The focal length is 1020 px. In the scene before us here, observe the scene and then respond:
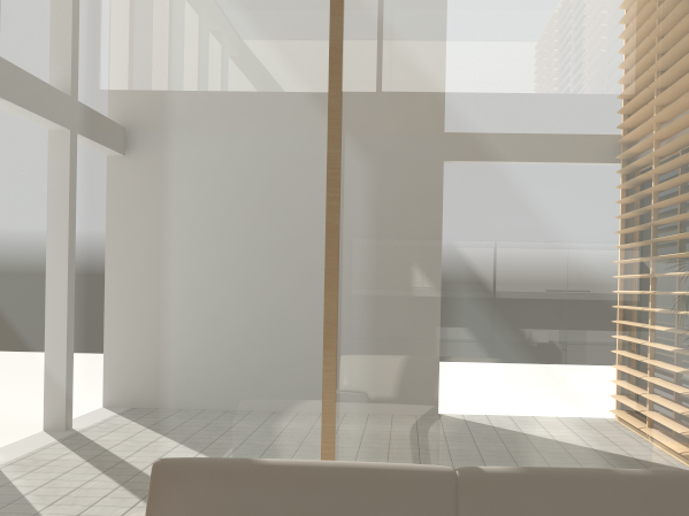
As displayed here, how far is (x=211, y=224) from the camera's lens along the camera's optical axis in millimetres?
3782

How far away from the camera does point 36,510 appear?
149 inches

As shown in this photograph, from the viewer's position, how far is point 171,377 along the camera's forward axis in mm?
3775

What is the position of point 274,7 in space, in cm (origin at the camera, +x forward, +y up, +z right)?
(379, 92, -26)

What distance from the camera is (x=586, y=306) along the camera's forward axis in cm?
367

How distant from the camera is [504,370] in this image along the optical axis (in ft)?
12.1

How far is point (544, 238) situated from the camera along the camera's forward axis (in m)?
3.68

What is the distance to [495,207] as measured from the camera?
370cm

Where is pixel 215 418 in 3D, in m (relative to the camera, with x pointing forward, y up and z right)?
(3.76, -0.60, -0.48)

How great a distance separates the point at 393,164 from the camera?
3722 mm

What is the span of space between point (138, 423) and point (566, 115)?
193cm

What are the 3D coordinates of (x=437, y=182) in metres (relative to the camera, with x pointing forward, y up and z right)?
(3.71, 0.27, 0.34)

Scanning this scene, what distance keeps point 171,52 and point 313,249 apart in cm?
90

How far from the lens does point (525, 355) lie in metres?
3.68

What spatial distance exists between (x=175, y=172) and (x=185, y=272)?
37 cm

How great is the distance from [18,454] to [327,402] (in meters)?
1.17

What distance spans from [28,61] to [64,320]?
3.19ft

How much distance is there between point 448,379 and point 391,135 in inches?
36.0
